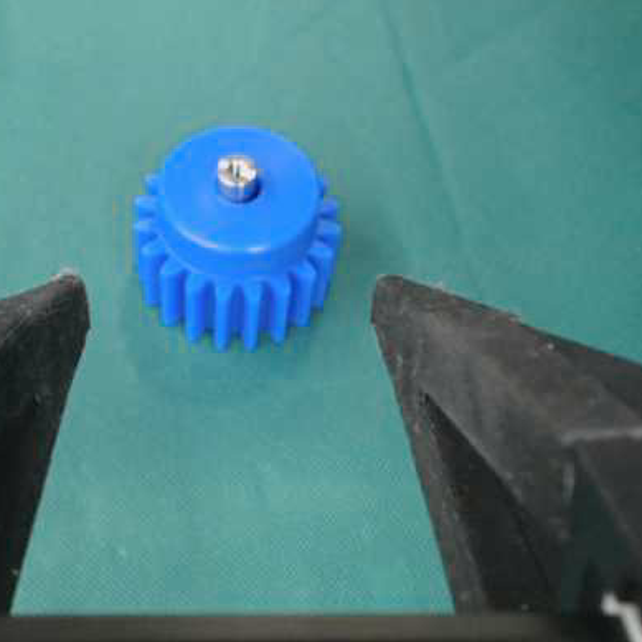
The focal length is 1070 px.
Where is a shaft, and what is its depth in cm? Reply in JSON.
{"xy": [236, 175], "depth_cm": 31.8}
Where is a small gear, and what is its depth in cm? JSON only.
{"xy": [236, 241], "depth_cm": 31.2}
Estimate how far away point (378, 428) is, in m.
0.33
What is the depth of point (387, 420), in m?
0.33
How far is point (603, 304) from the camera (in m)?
0.36
